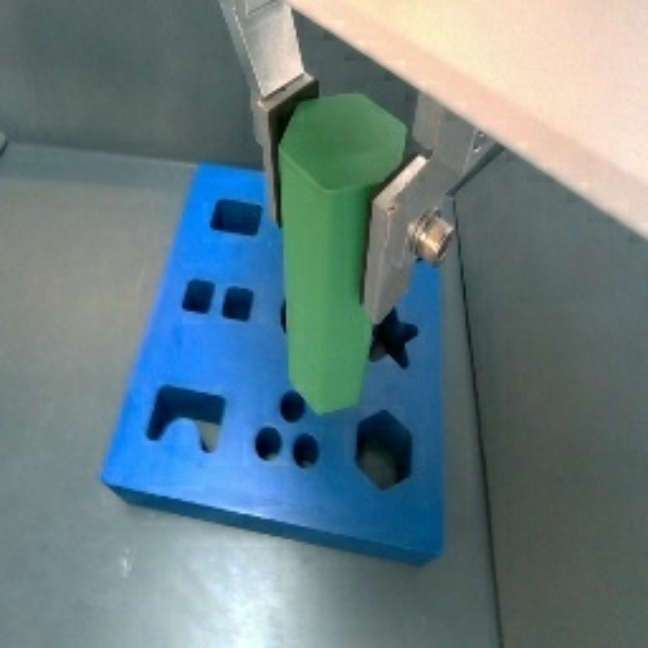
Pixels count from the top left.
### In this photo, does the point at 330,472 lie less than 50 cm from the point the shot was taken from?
yes

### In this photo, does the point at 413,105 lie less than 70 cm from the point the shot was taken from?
yes

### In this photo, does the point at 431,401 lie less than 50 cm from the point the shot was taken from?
yes

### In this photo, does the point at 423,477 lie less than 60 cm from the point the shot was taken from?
yes

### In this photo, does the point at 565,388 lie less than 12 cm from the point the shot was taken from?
no

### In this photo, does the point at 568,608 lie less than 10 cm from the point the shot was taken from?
no

